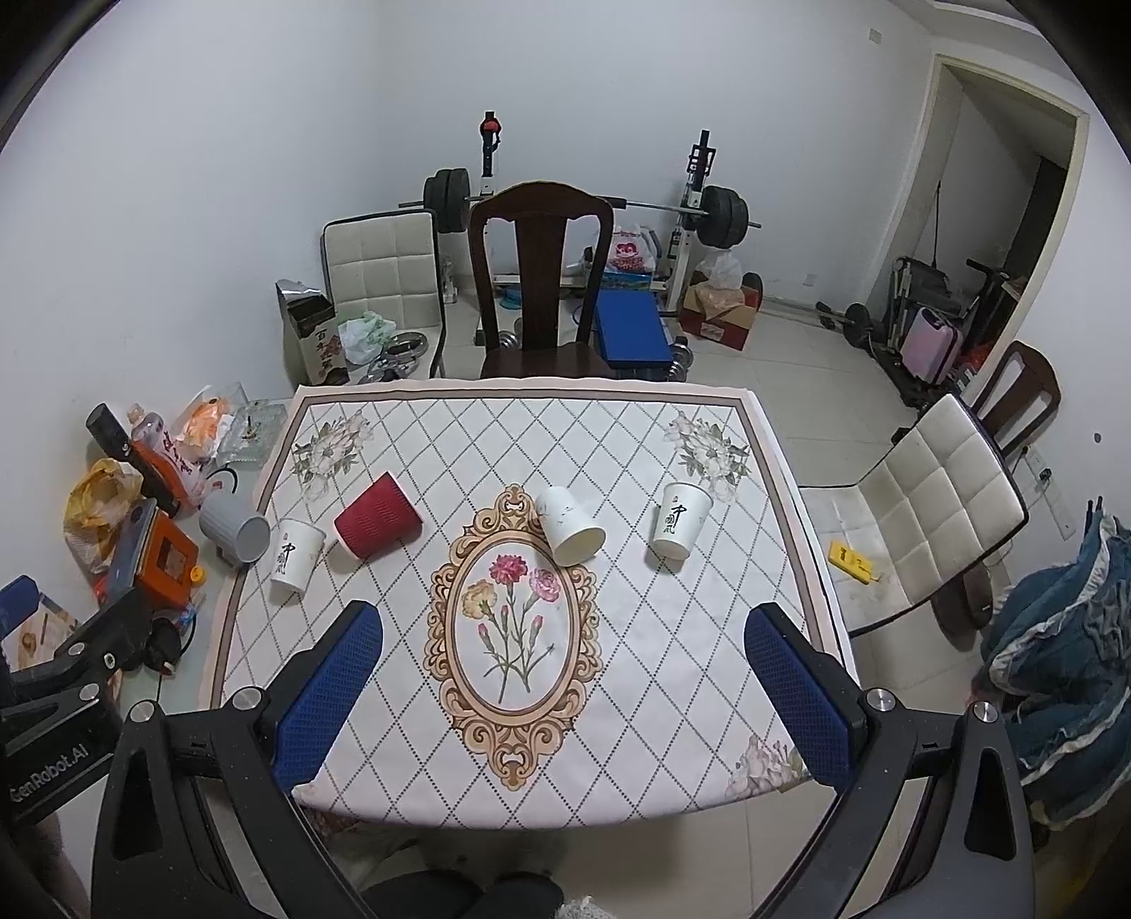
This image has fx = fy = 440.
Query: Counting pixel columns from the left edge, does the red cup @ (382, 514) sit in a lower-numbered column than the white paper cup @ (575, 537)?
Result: Yes
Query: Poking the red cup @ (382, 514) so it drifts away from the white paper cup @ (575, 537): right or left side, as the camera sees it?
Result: Right
